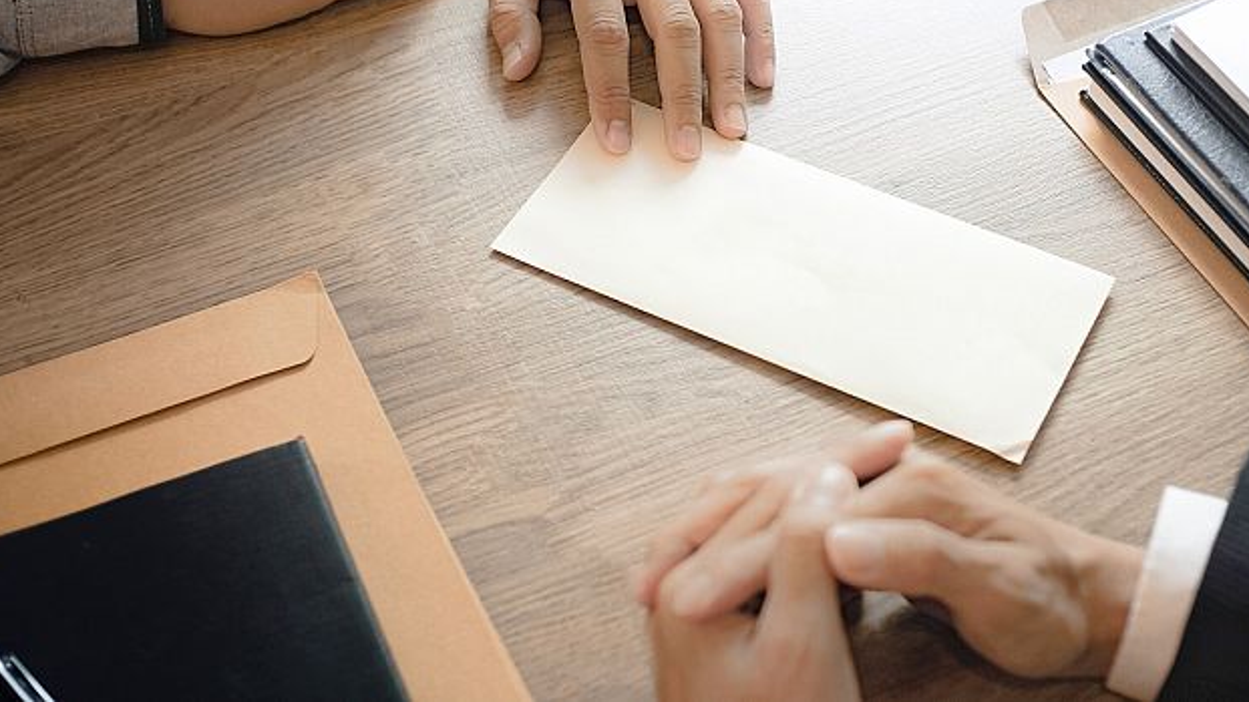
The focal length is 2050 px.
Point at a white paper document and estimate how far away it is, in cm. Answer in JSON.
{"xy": [819, 280], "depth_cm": 84.5}
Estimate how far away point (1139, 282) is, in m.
0.852
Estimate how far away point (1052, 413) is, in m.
0.813
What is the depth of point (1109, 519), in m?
0.788
